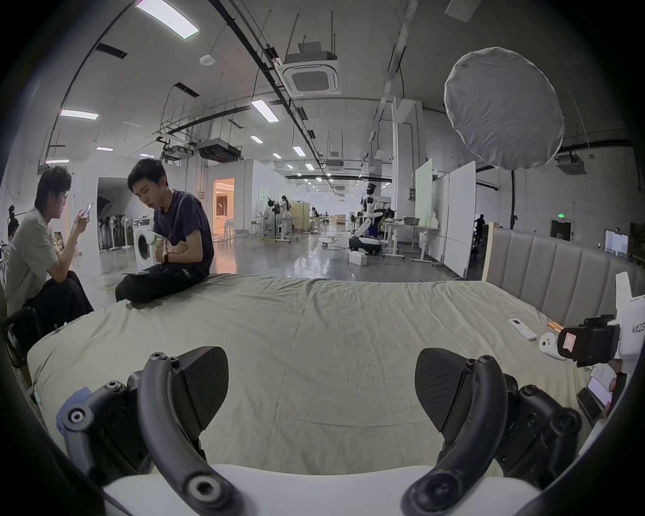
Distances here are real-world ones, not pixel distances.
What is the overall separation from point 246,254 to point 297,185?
4.31 metres

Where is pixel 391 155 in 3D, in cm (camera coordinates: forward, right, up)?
(620.4, 256.0, 388.2)

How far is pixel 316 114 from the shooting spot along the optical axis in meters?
5.64

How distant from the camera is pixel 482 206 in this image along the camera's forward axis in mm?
6175

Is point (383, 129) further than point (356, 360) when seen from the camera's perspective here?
Yes

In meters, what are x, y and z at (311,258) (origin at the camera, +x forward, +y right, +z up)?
(3.805, -0.228, 0.005)

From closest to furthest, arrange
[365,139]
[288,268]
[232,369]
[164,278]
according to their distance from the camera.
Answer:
[232,369] < [164,278] < [288,268] < [365,139]

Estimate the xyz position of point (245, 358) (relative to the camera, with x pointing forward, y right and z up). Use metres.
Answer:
(0.397, -0.187, -0.239)

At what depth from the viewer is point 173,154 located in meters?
4.94

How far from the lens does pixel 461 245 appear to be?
2.48 metres

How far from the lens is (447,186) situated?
294.2cm

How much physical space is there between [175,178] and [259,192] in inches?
136.92

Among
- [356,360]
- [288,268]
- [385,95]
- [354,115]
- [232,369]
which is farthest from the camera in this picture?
[354,115]

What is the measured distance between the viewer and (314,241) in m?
5.63

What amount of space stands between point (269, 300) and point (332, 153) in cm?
810.2

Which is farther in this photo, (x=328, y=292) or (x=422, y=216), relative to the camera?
(x=422, y=216)

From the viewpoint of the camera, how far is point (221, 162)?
6268 millimetres

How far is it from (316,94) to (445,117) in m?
5.44

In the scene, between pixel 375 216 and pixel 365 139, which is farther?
pixel 365 139

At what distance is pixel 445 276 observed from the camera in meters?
2.69

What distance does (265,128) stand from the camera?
592.4 cm

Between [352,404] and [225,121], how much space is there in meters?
8.06

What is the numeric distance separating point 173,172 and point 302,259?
21.195 feet
